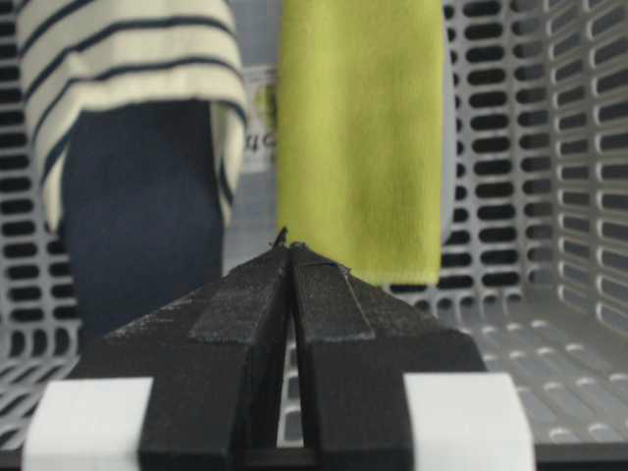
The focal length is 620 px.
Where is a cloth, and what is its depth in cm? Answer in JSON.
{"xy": [358, 136], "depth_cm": 30.0}
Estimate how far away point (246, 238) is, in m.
0.324
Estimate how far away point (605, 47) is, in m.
0.327
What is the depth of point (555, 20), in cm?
36.9
